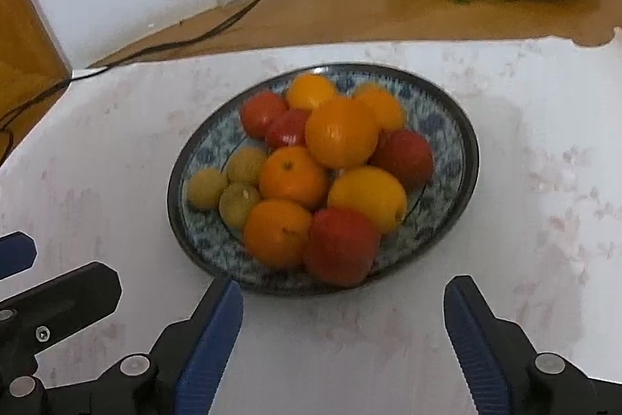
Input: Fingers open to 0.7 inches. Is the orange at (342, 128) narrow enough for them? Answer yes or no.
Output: No.
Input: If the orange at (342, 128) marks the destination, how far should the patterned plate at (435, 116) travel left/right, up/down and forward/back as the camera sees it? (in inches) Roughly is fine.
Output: Left 2 inches; down 1 inch; back 2 inches.
